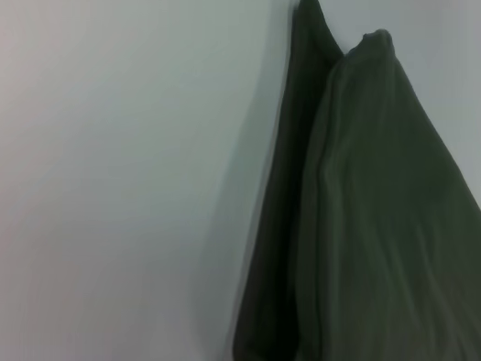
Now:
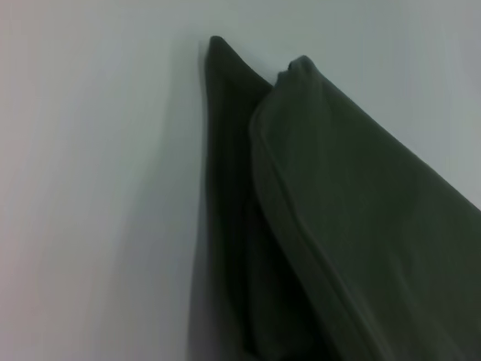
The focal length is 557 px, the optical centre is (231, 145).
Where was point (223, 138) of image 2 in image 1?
[301, 83]
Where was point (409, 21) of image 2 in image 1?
[450, 46]
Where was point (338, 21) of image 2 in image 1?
[397, 22]
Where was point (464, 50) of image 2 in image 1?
out of view
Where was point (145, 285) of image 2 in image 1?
[227, 181]
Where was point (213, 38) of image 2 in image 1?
out of view
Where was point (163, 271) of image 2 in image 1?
[241, 176]
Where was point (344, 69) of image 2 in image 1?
hidden
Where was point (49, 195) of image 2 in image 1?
[168, 75]
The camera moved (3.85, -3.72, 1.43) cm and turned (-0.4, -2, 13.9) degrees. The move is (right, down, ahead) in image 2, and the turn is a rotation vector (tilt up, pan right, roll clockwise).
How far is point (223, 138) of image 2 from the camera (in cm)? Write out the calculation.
Match in image 1: (301, 83)
Lens distortion: small
With the camera's turn undone = (301, 83) rotated by (0.4, 2, -13.9) degrees = (303, 61)
Parallax in x = 303 − 223 = 80 px
Pixels from centre = 303 − 231 = 72 px
Depth = (focal length × move right − pixels from centre × move ahead) ÷ parallax = (557 × 3.85 − 72 × 1.43) ÷ 80 = (2144.45 − 102.96) ÷ 80 = 2041.49 ÷ 80 = 25.5 cm
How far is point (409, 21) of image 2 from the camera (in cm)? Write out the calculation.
Match in image 1: (450, 46)
Lens distortion: small
With the camera's turn undone = (450, 46) rotated by (0.4, 2, -13.9) degrees = (442, -12)
Parallax in x = 442 − 409 = 33 px
Pixels from centre = 442 − 231 = 211 px
Depth = (focal length × move right − pixels from centre × move ahead) ÷ parallax = (557 × 3.85 − 211 × 1.43) ÷ 33 = (2144.45 − 301.73) ÷ 33 = 1842.72 ÷ 33 = 55.8 cm
